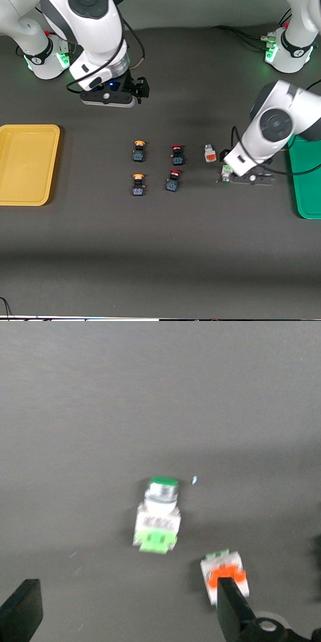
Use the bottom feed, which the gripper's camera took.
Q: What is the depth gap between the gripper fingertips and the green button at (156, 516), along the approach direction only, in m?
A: The green button at (156, 516) is 0.110 m ahead.
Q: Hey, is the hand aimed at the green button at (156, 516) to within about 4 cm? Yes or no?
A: yes
